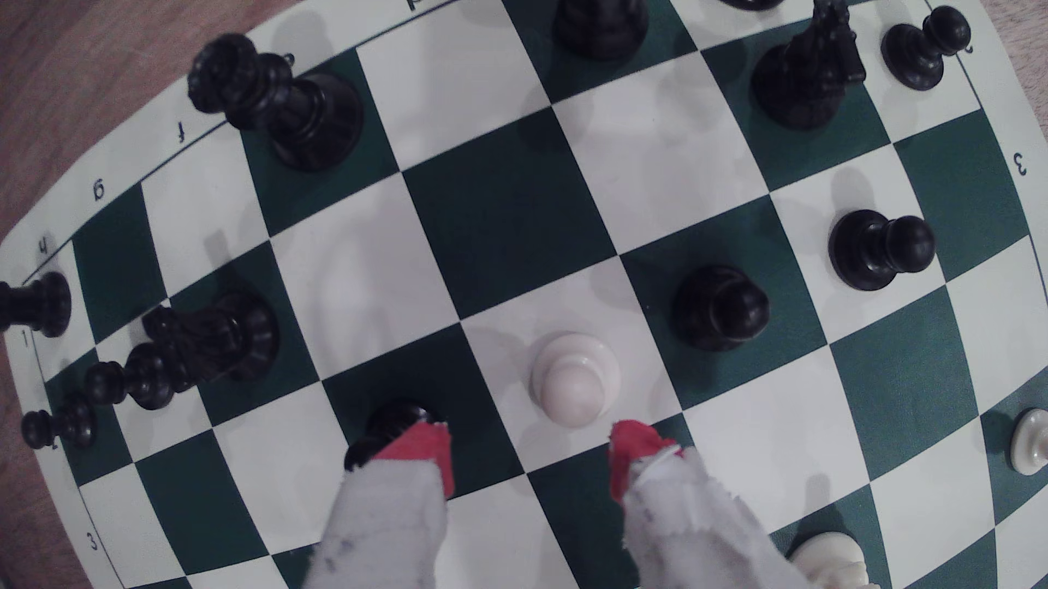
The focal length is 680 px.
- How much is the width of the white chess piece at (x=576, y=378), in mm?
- 19 mm
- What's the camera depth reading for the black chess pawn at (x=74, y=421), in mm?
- 148 mm
